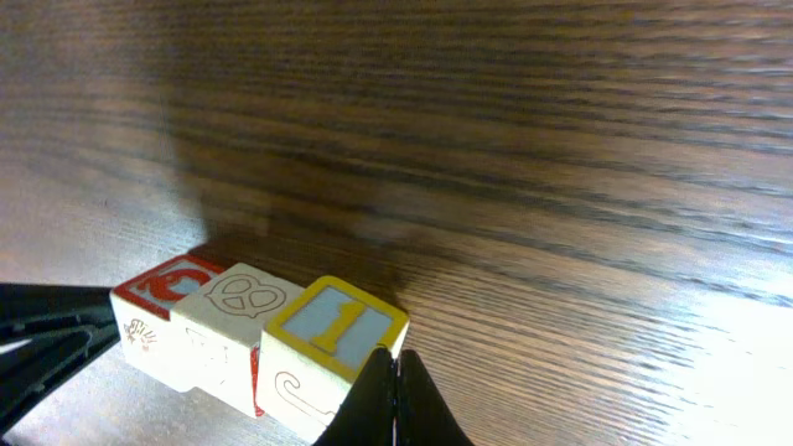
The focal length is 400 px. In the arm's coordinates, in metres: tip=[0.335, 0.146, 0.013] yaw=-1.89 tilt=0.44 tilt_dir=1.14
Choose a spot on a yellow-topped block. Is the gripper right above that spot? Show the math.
Yellow-topped block: pixel (331, 325)
Where the gripper would land: (427, 317)
Gap right in the picture ≈ -0.020 m
Gap up in the picture ≈ 0.004 m
Picture right, in the arm's axes = (cos(yaw), sin(yaw)) = (cos(-1.89), sin(-1.89)) = (-0.314, -0.949)
Picture up, in the arm's axes = (-sin(yaw), cos(yaw)) = (0.949, -0.314)
Move = gap right × picture right + gap up × picture up = -0.020 × (-0.314, -0.949) + 0.004 × (0.949, -0.314) = (0.010, 0.018) m
New position = tip + move = (0.335, 0.146) + (0.010, 0.018) = (0.345, 0.164) m
Length of the move = √(0.010² + 0.018²) = 0.021 m
Lined up (within 0.02 m)? 0.021 ≥ 0.02, so no
